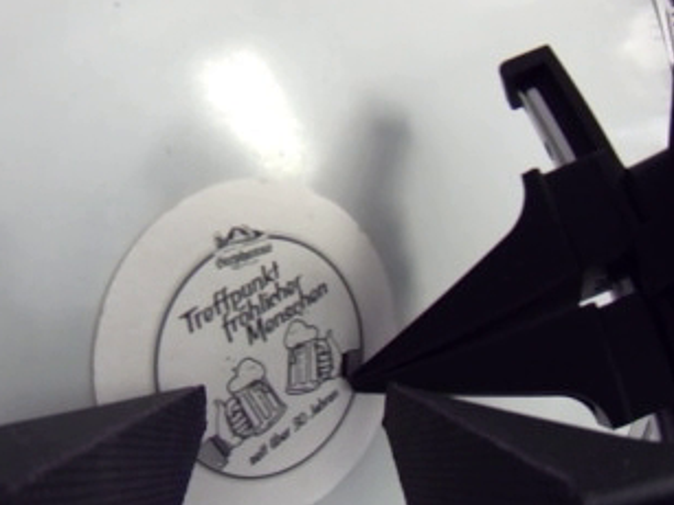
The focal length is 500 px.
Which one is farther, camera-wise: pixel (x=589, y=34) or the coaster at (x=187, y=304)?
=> Pixel (x=589, y=34).
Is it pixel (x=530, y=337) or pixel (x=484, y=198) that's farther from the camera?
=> Pixel (x=484, y=198).
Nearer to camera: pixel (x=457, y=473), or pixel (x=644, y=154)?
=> Pixel (x=457, y=473).
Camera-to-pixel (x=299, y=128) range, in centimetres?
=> Around 14.8 cm.
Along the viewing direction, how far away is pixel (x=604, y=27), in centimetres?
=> Around 38.8 cm.
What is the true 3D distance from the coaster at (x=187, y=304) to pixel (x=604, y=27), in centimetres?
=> Around 45.6 cm.
